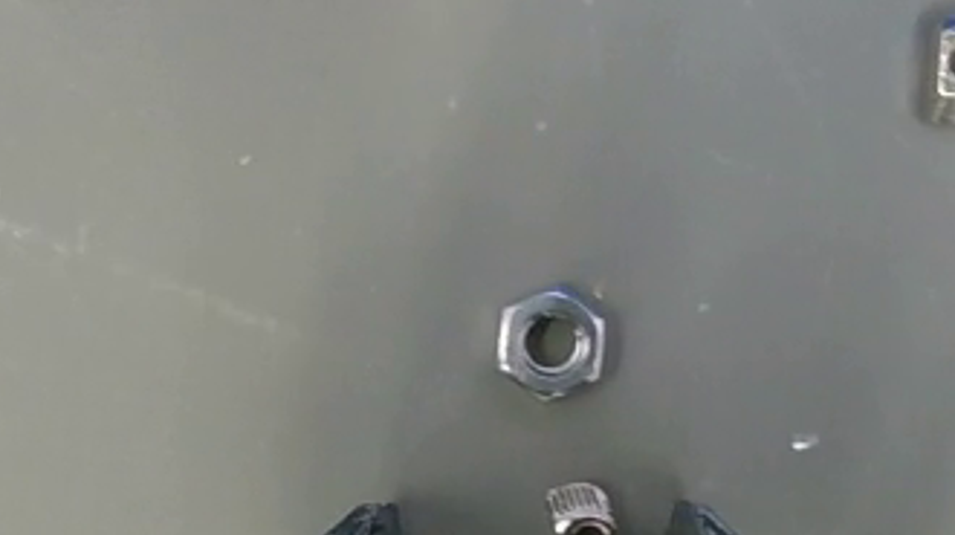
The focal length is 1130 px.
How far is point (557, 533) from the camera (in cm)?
15.2
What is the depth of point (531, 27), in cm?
14.6
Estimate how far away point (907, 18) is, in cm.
14.7
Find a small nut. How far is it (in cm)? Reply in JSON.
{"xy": [551, 334], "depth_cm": 15.1}
